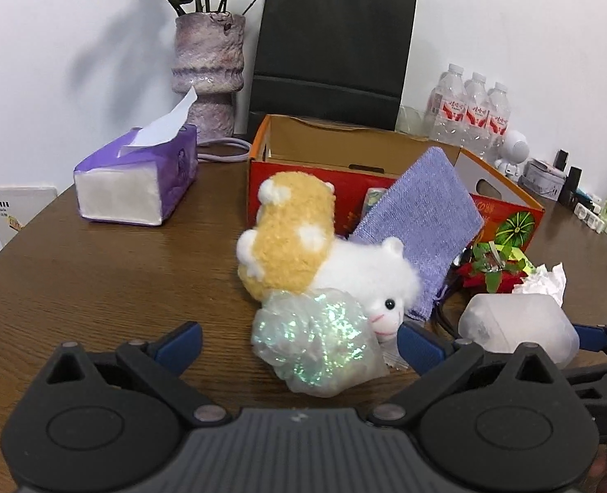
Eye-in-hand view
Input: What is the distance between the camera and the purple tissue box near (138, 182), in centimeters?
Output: 25 cm.
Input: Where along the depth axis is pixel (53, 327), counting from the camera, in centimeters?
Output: 16 cm.
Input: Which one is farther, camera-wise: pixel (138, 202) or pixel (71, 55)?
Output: Pixel (71, 55).
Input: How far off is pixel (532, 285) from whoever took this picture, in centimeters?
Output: 22 cm.
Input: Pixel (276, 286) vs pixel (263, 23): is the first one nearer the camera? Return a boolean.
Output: True
